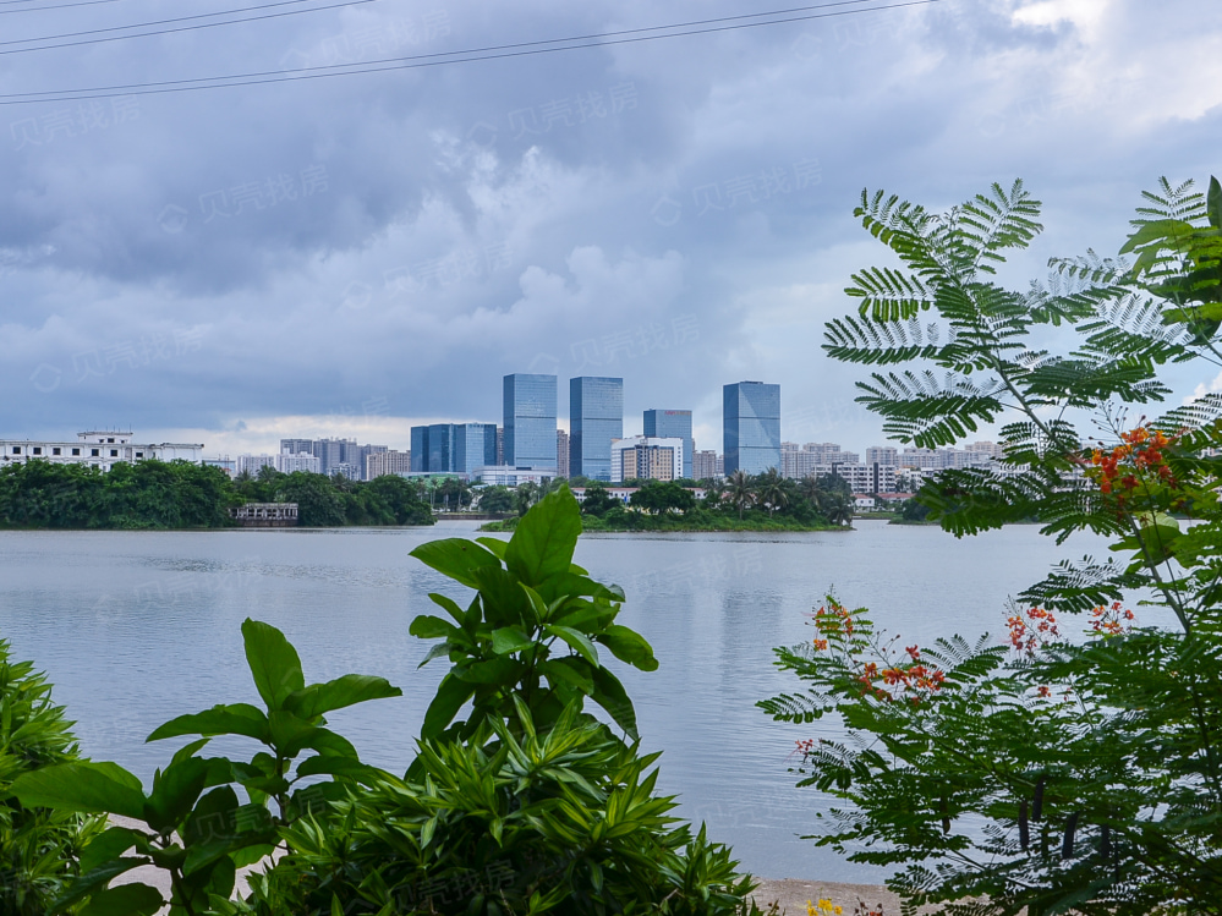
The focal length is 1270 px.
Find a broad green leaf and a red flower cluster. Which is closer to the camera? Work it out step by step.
Broad green leaf: at (82, 789), depth ≈ 200.1 cm
Red flower cluster: at (1132, 461), depth ≈ 231.1 cm
Comparison: 200.1 < 231.1
Closer to the camera: broad green leaf
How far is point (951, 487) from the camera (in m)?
2.314
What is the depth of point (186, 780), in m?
2.064
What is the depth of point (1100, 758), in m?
2.148
